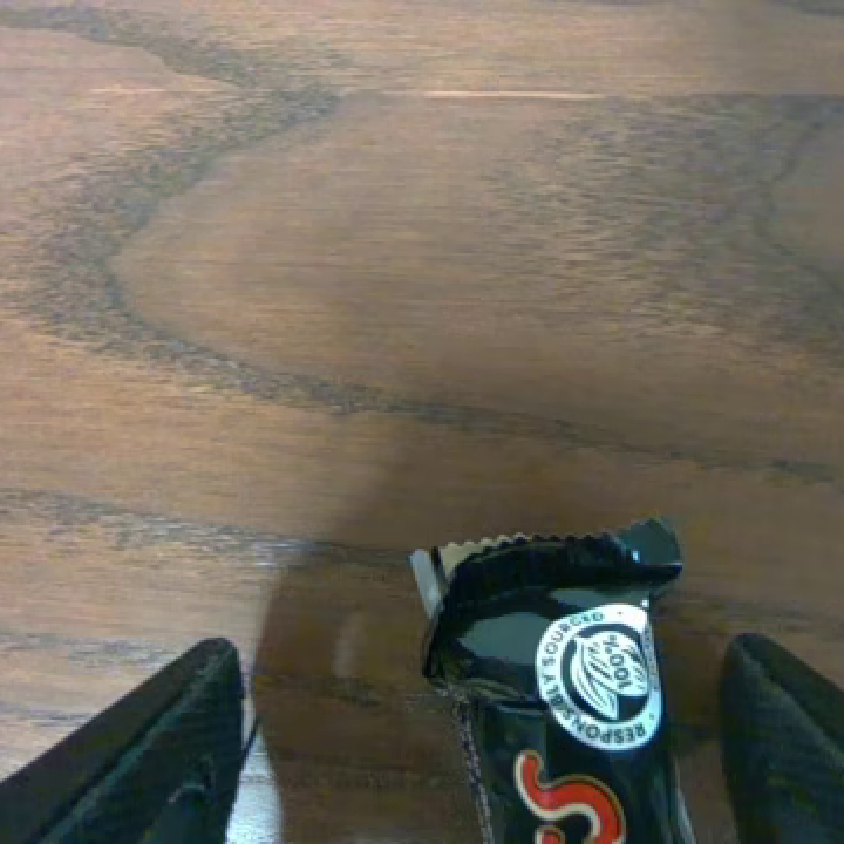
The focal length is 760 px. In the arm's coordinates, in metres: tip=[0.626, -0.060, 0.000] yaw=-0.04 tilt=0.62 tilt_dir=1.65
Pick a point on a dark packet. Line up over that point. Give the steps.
Dark packet: at (540, 652)
Where the gripper would land: (472, 698)
Offset right in the picture: about 0.008 m
Offset up in the picture: about 0.007 m
Picture right, in the arm's axes = (cos(yaw), sin(yaw)) = (cos(-0.04), sin(-0.04)) = (0.999, -0.040)
Picture up, in the arm's axes = (-sin(yaw), cos(yaw)) = (0.040, 0.999)
Move = offset right * picture right + offset up * picture up = 0.008 * (0.999, -0.040) + 0.007 * (0.040, 0.999) = (0.008, 0.007) m
Target = tip + move = (0.626, -0.060) + (0.008, 0.007) = (0.634, -0.053) m
Distance to move = sqrt(0.008^2 + 0.007^2) = 0.011 m
Lined up to begin with (within 0.02 m)? 0.011 < 0.02, so yes
